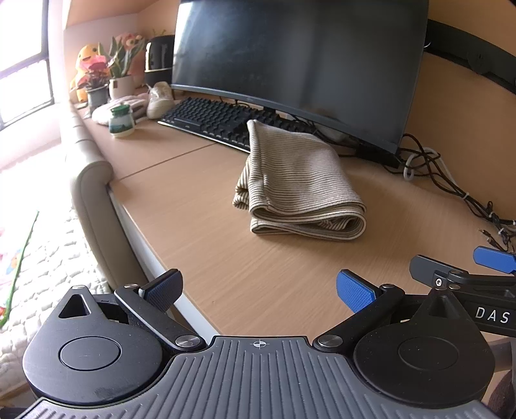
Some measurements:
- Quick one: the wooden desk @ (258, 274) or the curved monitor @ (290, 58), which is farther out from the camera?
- The curved monitor, I'd say.
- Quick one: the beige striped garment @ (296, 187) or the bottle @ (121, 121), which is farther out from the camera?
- The bottle, I'd say.
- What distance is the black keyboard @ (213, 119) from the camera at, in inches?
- 21.7 in or so.
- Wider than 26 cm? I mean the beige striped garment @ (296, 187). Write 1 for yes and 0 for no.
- 0
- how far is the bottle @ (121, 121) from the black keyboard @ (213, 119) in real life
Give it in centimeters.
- Just about 26.1 cm.
